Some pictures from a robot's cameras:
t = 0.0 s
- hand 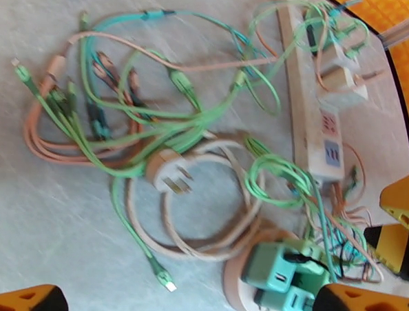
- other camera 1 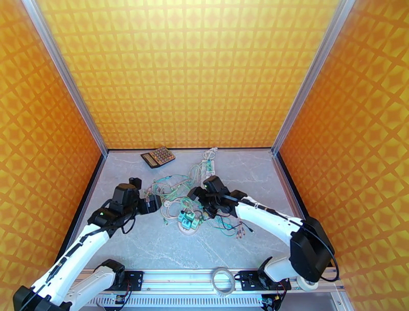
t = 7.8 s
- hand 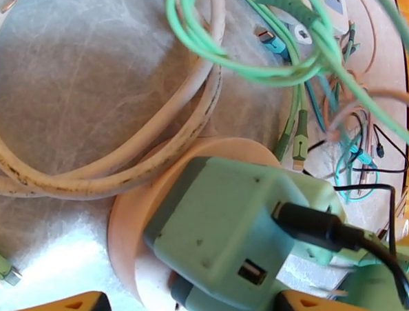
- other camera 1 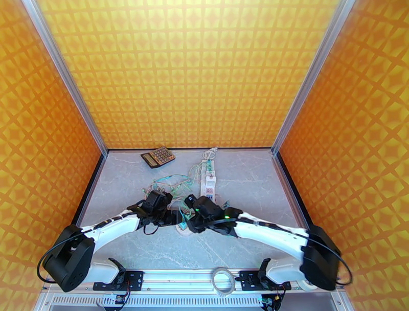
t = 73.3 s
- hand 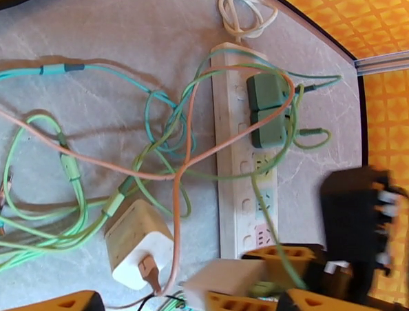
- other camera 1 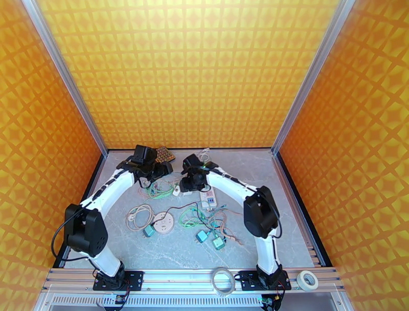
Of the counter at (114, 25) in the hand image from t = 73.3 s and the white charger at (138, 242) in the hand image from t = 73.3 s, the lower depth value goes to the white charger.
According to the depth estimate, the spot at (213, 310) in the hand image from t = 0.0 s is 11 inches from the camera.
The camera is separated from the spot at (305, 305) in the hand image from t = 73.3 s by 3 inches.
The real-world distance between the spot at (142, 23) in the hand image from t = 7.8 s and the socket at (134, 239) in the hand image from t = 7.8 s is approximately 4 inches.
